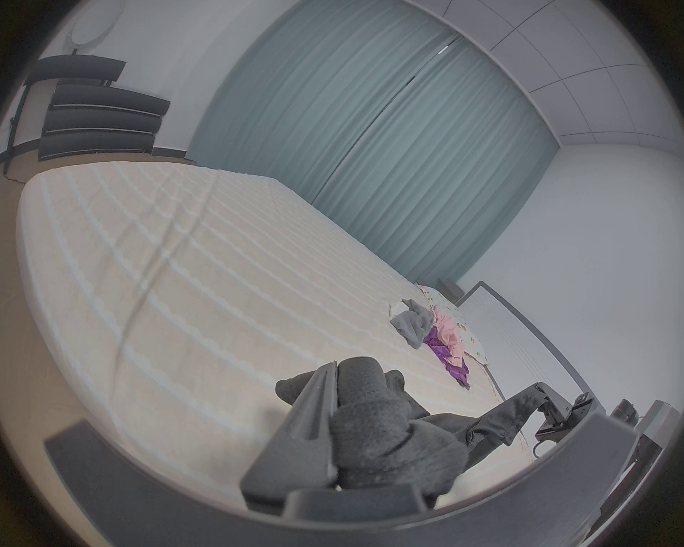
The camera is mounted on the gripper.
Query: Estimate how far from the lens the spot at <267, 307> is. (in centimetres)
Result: 33.1 cm
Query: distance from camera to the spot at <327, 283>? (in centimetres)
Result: 55.8 cm
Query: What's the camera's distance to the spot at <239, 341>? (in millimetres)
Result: 242 mm
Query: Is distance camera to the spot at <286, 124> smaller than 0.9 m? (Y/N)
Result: N
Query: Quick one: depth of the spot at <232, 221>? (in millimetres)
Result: 466 mm
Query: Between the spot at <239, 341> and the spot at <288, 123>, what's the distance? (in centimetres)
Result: 188.6 cm
